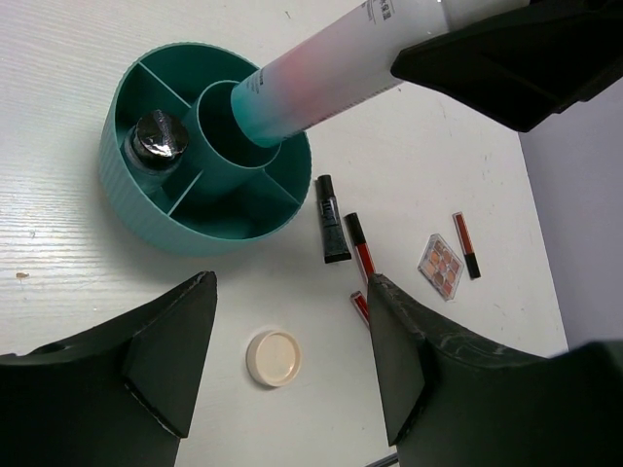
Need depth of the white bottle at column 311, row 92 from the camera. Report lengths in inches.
8.1in
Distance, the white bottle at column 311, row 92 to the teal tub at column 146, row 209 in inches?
4.9in
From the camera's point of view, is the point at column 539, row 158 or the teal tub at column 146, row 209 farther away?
The point at column 539, row 158
